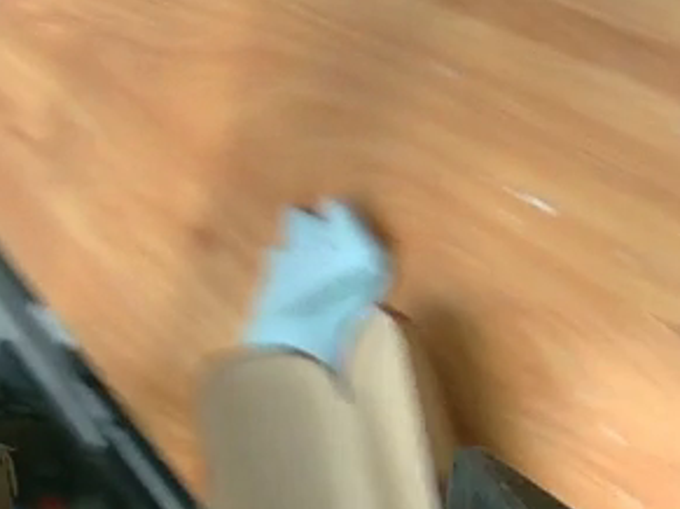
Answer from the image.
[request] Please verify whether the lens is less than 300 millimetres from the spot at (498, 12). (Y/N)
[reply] N
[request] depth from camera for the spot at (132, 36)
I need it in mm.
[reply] 555
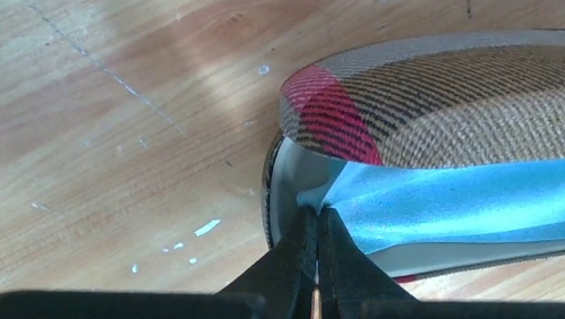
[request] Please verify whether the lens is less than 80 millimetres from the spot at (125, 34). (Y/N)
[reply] N
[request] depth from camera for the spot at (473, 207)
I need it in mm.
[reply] 159
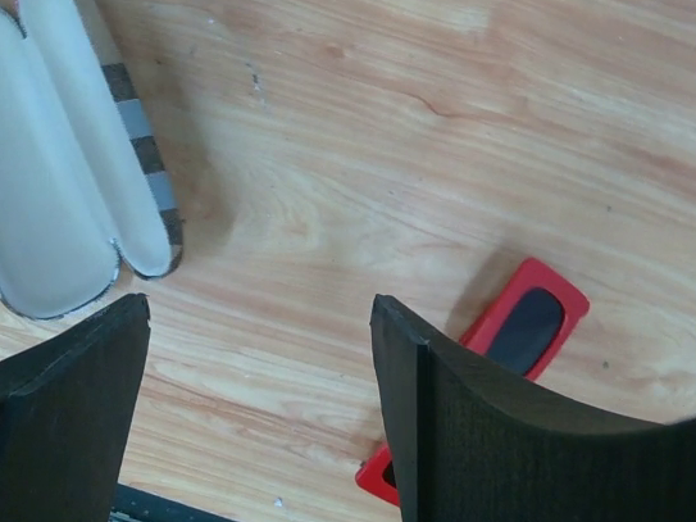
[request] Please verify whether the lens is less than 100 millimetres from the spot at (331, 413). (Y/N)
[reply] N
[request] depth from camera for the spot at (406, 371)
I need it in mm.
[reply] 114
